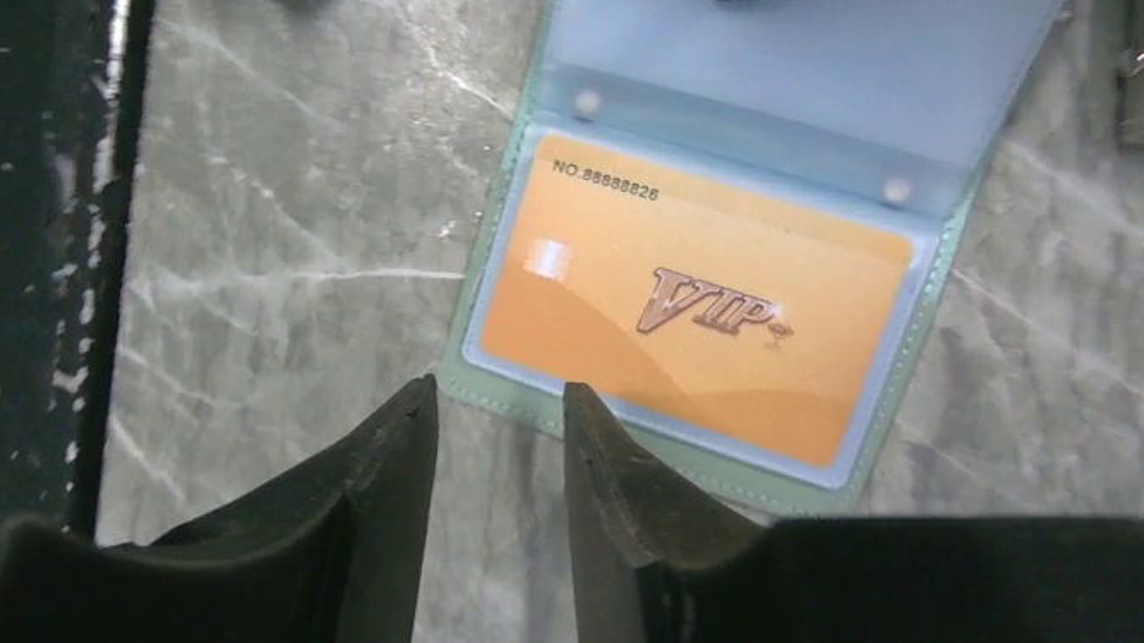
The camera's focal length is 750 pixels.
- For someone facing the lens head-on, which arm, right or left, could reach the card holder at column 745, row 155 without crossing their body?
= left
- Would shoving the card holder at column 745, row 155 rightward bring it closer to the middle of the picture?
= no
